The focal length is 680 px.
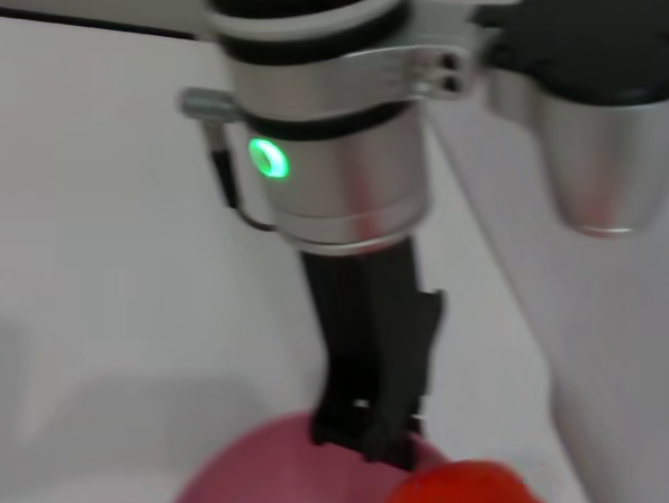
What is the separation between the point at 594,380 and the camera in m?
0.532

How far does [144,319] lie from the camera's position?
0.479m

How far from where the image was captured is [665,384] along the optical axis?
46.7cm

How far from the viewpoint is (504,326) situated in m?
0.574

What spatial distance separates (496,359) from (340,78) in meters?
0.411

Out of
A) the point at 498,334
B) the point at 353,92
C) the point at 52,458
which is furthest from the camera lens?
the point at 498,334

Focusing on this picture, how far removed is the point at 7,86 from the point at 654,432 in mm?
574

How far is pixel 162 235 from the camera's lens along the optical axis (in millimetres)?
529

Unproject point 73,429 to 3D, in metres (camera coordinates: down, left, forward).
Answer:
(0.107, 0.157, 0.419)

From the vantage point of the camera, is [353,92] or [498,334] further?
[498,334]

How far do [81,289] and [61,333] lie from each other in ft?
0.121

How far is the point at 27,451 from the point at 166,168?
25.6 centimetres

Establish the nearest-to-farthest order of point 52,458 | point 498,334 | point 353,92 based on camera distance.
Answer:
point 353,92 < point 52,458 < point 498,334

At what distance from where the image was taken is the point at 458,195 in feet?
2.174

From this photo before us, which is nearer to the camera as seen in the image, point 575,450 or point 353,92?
point 353,92

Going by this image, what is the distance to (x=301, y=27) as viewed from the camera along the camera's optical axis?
0.177m

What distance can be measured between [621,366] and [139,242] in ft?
1.217

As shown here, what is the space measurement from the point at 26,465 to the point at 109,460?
45mm

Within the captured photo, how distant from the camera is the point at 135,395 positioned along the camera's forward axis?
17.37 inches

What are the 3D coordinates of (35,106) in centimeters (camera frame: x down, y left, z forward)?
(-12.0, 24.7, 57.5)

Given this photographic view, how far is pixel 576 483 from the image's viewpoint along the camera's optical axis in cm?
50.5

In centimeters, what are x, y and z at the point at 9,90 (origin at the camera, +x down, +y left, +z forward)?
(-13.4, 26.9, 57.7)

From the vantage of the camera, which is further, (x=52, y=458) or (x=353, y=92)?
(x=52, y=458)
